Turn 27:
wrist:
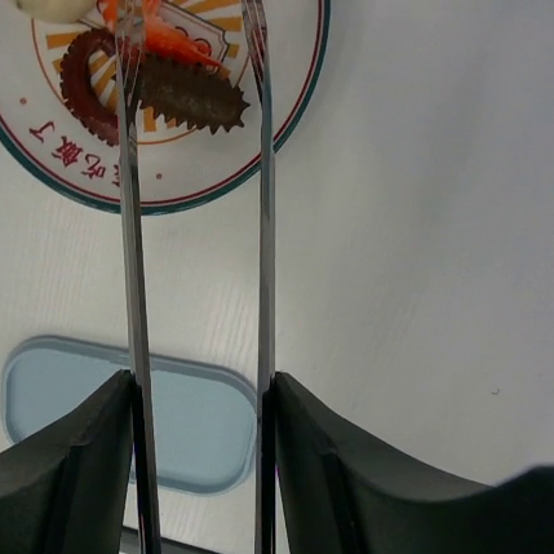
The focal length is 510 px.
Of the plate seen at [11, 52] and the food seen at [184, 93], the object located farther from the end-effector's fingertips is the plate.
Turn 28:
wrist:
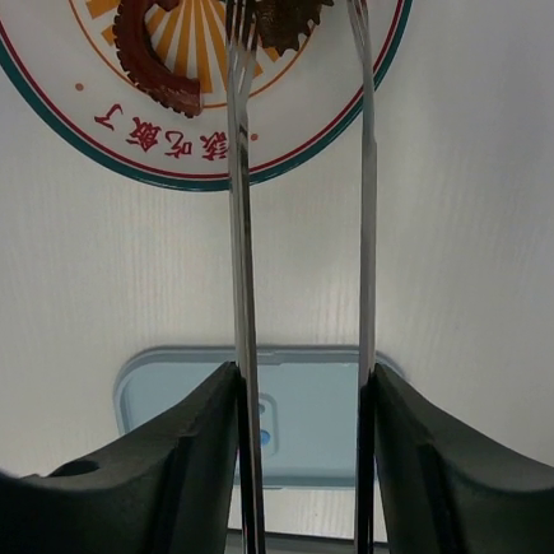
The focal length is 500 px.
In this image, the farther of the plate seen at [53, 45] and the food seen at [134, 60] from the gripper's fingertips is the plate.
